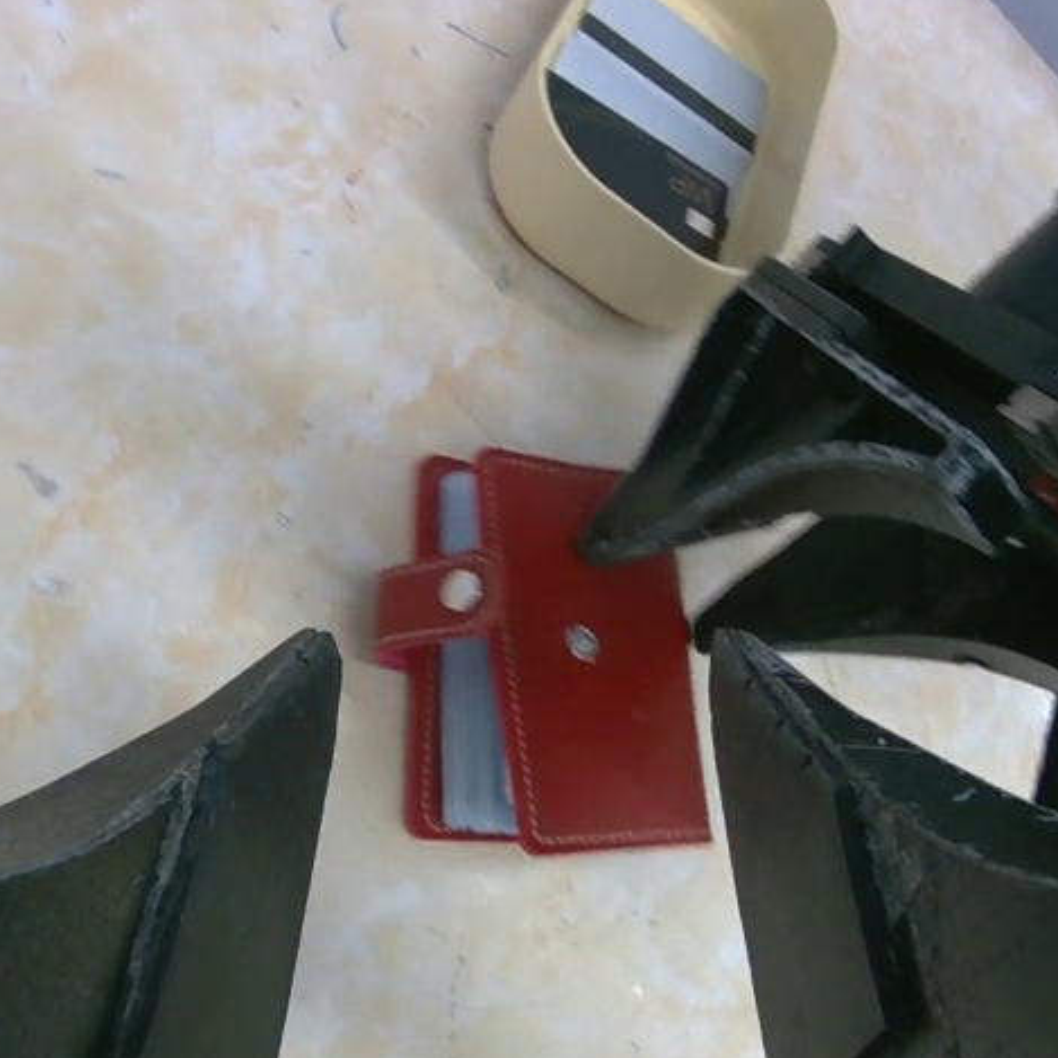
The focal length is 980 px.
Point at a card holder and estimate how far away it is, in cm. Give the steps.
Pixel: (580, 630)
Edge pixels: (511, 454), (556, 850)
Apparent span = sqrt((556 - 511)**2 + (850 - 454)**2) = 399 px
Real span ~ 9.9 cm
Depth = focal length * real span / apparent span = 980 * 9.9 / 399 = 24.3 cm
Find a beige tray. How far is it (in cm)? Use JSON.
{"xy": [580, 226], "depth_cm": 30.2}
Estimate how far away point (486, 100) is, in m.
0.339
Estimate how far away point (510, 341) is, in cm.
30.8
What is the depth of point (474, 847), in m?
0.245
